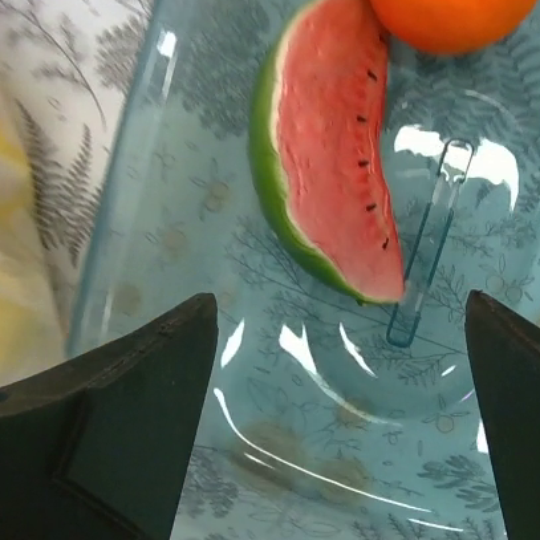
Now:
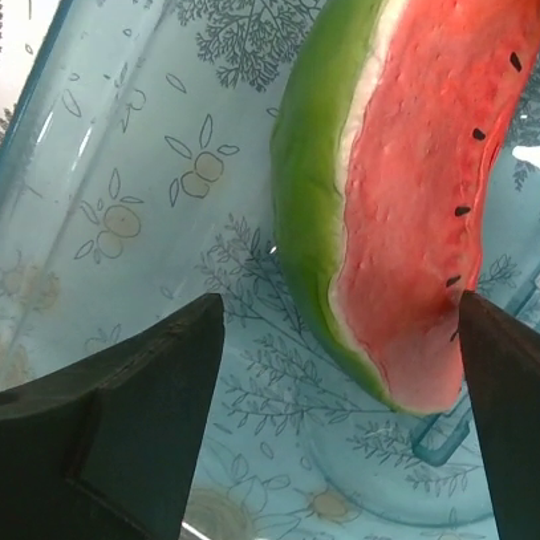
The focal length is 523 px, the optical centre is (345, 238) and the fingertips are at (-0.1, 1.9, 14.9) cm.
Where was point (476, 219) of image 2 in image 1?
[376, 169]
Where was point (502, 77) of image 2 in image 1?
[365, 85]
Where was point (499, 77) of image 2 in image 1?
[363, 85]
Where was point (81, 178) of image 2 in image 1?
[144, 217]
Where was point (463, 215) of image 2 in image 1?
[365, 166]
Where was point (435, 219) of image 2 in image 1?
[345, 167]
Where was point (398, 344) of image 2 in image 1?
[342, 244]
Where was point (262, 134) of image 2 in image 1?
[246, 162]
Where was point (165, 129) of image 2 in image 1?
[189, 174]
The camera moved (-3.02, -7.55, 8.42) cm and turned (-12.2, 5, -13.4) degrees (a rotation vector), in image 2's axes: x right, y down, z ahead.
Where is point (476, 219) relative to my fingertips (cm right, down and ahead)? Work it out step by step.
In image 1: (376, 169)
Lens distortion: small
Corrected for the turn = (376, 169) rotated by (12.2, -5, 13.4) degrees = (360, 56)
Shift in y = 56 - 219 = -163 px
Pixels from centre = 56 - 238 = -182 px
Depth = (focal length * move down - pixels from centre * move ahead) / shift = (523 * (-7.55) - (-182) * 8.42) / (-163) = (-3948.65 - (-1532.44)) / (-163) = -2416.21 / (-163) = 14.8 cm
Right of the camera = (x - centre x) * depth / focal length = (476 - 345) * 14.8 / 523 = 3.7 cm
Down from the camera = (y - centre y) * depth / focal length = (219 - 238) * 14.8 / 523 = -0.5 cm
From the fingertips = (right, down, depth) - fingertips = (3.7, -0.5, 14.8) - (-0.1, 1.9, 14.9) = (3.8, -2.4, -0.1) cm
Would the fingertips close on that exact spot? no
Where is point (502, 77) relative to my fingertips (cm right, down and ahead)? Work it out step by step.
In image 1: (365, 85)
Lens distortion: small
Corrected for the turn = (365, 85) rotated by (12.2, -5, 13.4) degrees = (371, -40)
Shift in x = 371 - 502 = -131 px
Pixels from centre = 371 - 345 = 26 px
Depth = (focal length * move right - pixels from centre * move ahead) / shift = (523 * (-3.02) - 26 * 8.42) / (-131) = (-1579.46 - 218.92) / (-131) = -1798.38 / (-131) = 13.7 cm
Right of the camera = (x - centre x) * depth / focal length = (502 - 345) * 13.7 / 523 = 4.1 cm
Down from the camera = (y - centre y) * depth / focal length = (77 - 238) * 13.7 / 523 = -4.2 cm
From the fingertips = (right, down, depth) - fingertips = (4.1, -4.2, 13.7) - (-0.1, 1.9, 14.9) = (4.2, -6.1, -1.2) cm
Would the fingertips close on that exact spot? no
